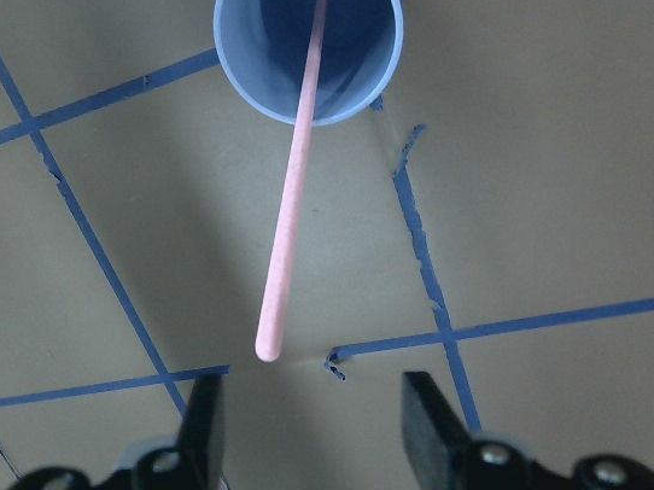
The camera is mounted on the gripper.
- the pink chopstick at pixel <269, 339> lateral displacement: 0.012m left.
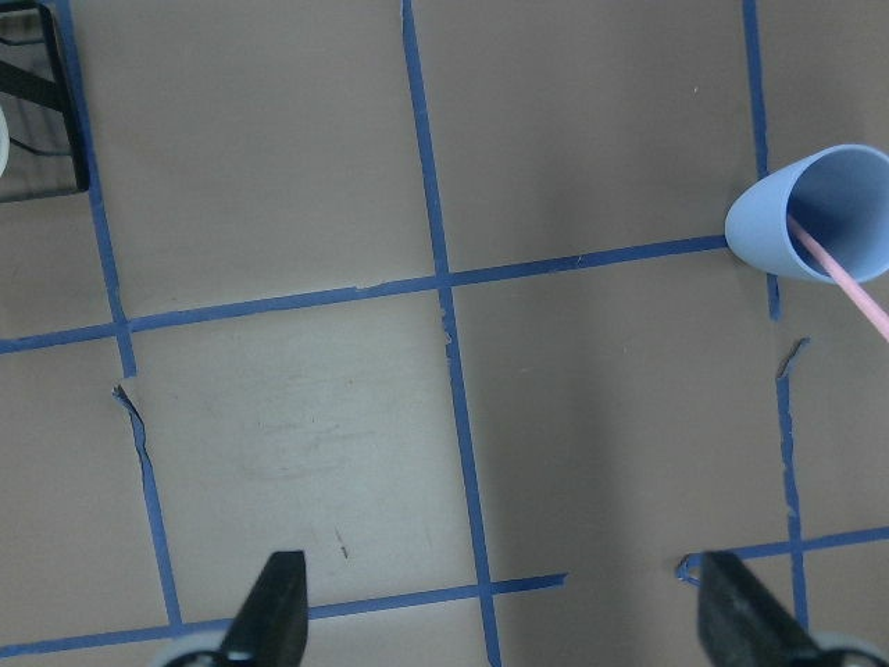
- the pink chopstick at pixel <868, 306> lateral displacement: 0.219m right.
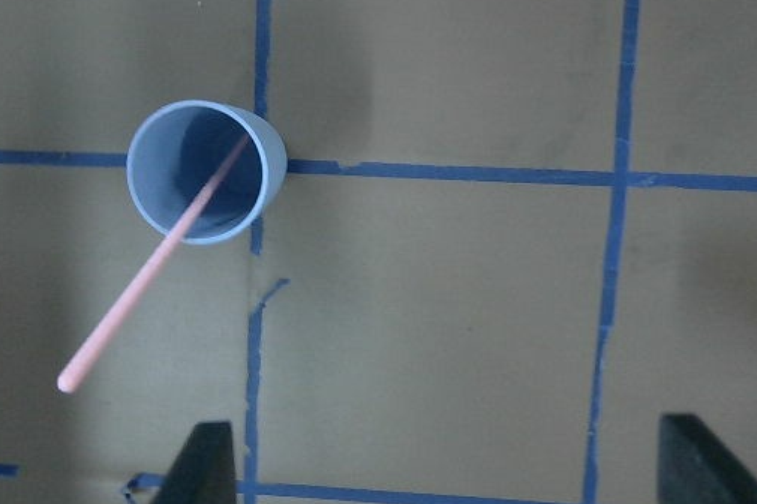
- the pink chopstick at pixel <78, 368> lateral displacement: 0.147m left.
